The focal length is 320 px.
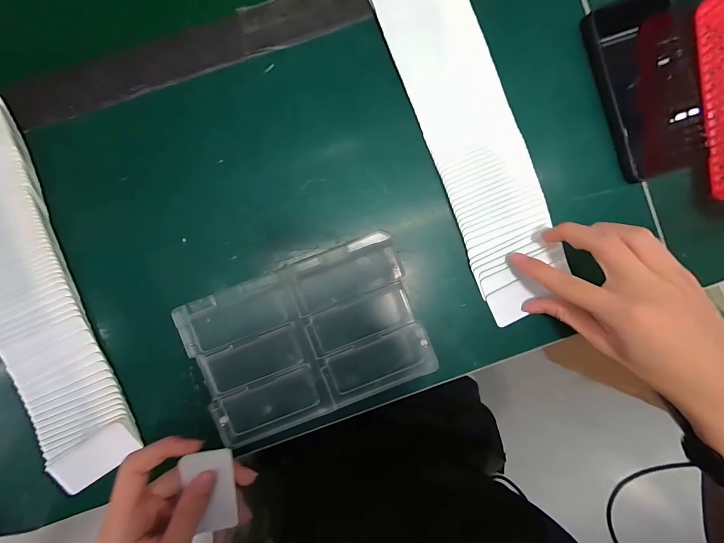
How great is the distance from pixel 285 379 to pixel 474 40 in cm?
35.0

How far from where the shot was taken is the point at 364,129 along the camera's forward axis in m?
0.292

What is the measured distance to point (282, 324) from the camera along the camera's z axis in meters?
0.276

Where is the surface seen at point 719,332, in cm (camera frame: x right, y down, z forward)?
(24.2, 4.2, 21.4)

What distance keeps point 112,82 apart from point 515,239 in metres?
0.403

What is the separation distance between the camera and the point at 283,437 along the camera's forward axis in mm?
287

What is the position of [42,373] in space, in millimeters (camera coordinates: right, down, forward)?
(-281, 89, 277)

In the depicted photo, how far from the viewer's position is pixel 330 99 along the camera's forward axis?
0.954 ft

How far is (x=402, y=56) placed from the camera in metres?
0.288

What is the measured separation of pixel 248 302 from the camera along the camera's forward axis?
277 mm

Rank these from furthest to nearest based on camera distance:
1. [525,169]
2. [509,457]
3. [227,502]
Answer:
1. [509,457]
2. [525,169]
3. [227,502]

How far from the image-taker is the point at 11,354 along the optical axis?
0.276m

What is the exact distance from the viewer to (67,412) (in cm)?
27.8

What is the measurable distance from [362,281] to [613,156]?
0.874 feet

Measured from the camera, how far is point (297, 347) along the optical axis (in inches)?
11.00

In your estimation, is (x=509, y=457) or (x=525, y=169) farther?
(x=509, y=457)

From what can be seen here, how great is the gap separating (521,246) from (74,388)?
420mm

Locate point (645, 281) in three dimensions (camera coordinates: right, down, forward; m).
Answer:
(0.196, 0.007, 0.219)

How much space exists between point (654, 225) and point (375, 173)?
27.1 cm

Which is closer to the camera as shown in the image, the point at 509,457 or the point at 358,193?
the point at 358,193

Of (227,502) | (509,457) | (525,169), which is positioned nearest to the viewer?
(227,502)

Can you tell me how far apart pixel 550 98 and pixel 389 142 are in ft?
0.536

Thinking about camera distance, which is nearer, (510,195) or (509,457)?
(510,195)
